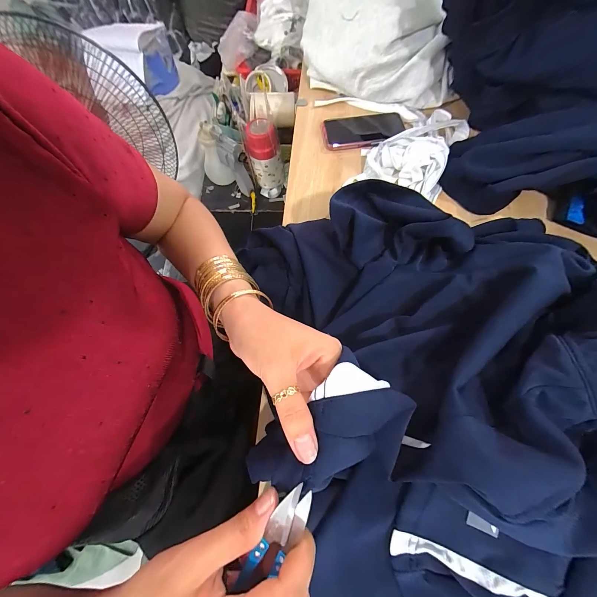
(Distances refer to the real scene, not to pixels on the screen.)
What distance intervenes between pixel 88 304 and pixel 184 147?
1291mm

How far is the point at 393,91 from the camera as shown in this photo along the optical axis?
53.8cm

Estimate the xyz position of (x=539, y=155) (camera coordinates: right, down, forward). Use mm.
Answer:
(379, -225, 427)

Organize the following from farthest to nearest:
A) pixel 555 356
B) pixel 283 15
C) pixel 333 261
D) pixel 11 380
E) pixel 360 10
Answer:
pixel 283 15
pixel 360 10
pixel 333 261
pixel 555 356
pixel 11 380

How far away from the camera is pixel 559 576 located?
0.212 metres

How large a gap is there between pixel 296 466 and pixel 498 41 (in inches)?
24.55

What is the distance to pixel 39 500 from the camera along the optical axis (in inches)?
6.43

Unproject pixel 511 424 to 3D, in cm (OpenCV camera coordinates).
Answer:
(17.9, 10.6, 22.8)

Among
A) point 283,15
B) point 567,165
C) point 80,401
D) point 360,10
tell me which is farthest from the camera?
point 283,15

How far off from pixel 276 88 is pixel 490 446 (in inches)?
43.80

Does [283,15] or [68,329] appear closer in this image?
[68,329]

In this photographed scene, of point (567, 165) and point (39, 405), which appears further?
point (567, 165)

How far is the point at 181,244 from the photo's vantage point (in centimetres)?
28.8

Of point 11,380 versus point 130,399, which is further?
point 130,399

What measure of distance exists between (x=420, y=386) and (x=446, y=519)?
4.53 inches

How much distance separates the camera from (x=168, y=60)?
1.099m

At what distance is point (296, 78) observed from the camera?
35.55 inches

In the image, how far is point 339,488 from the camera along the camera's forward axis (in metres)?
0.291

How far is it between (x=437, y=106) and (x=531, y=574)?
2.359 feet

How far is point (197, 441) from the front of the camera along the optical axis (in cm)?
38.2

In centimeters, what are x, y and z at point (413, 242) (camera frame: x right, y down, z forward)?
(14.9, -7.3, 35.3)

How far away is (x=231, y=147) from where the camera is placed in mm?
778

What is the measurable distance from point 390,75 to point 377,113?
0.214 ft
